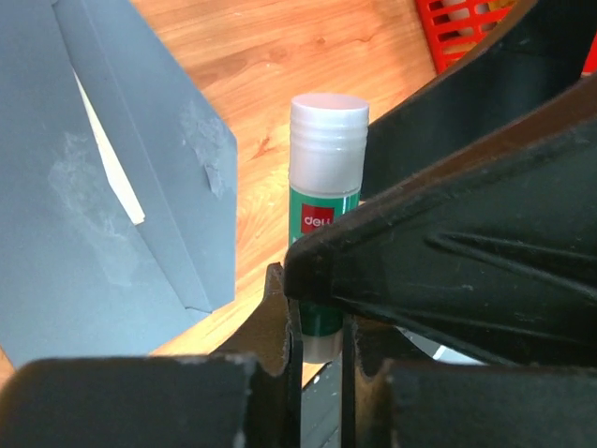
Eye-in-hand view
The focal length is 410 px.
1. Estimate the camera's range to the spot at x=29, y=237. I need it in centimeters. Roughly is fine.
22 cm
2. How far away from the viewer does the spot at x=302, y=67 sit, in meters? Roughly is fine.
0.34 m
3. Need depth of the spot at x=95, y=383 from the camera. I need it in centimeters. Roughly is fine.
3 cm
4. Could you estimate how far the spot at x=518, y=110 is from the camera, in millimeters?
122 mm
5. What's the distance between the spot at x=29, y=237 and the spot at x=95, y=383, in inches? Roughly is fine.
9 in
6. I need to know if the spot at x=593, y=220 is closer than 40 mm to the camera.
no
